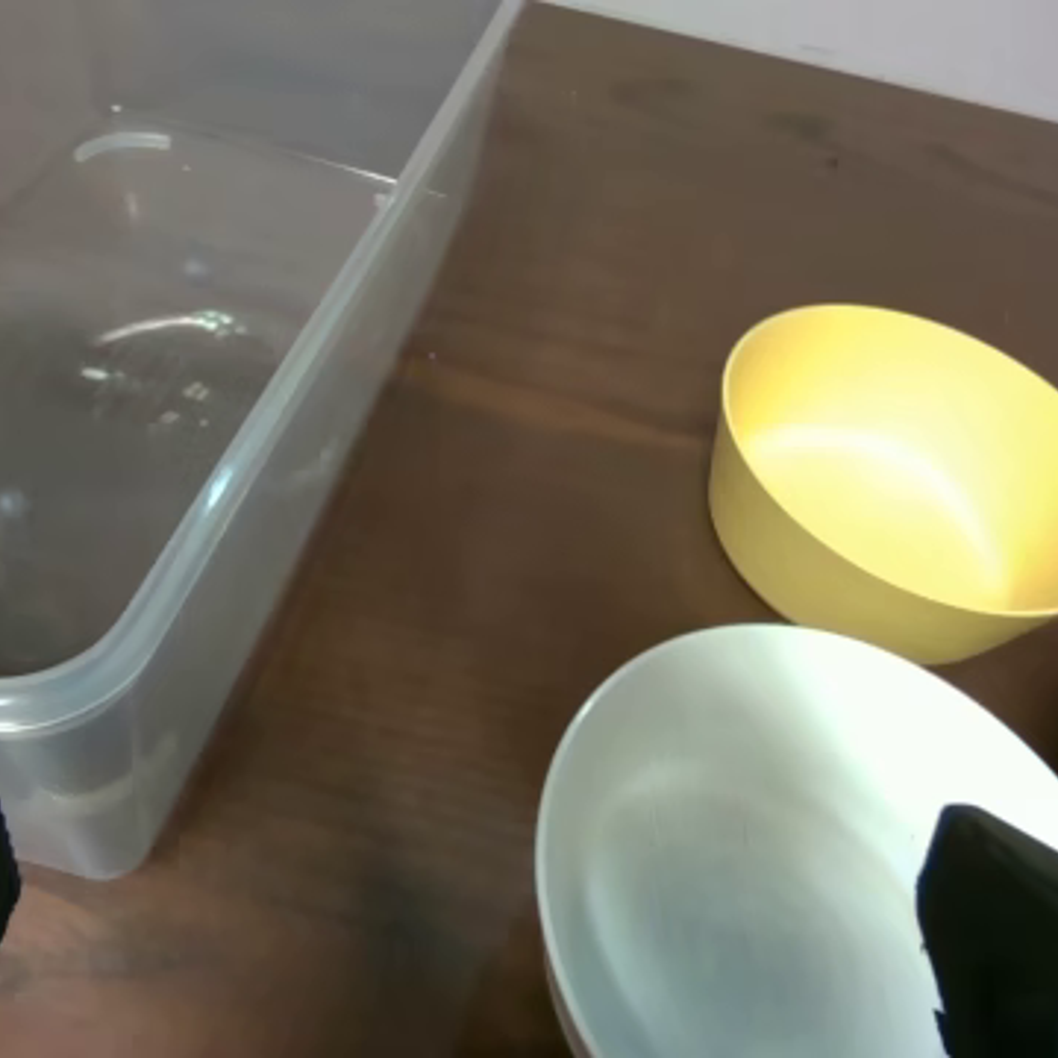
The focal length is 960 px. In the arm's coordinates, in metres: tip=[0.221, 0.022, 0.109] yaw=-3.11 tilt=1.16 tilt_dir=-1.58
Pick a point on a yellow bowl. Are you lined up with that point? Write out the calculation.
Yellow bowl: at (921, 489)
Spot straight below the gripper: below the image
Offset right in the image ≈ 0.169 m
Offset up in the image ≈ 0.186 m
Image right, in the arm's axes = (cos(yaw), sin(yaw)) = (cos(-3.11), sin(-3.11)) = (-1.000, -0.032)
Image up, in the arm's axes = (-sin(yaw), cos(yaw)) = (0.032, -1.000)
Move = offset right · image right + offset up · image up = 0.169 · (-1.000, -0.032) + 0.186 · (0.032, -1.000) = (-0.163, -0.191) m
Target = tip + move = (0.221, 0.022) + (-0.163, -0.191) = (0.058, -0.169) m
Length of the move = √((-0.163)² + (-0.191)²) = 0.251 m
Lined up (within 0.02 m)? 0.251 ≥ 0.02, so no
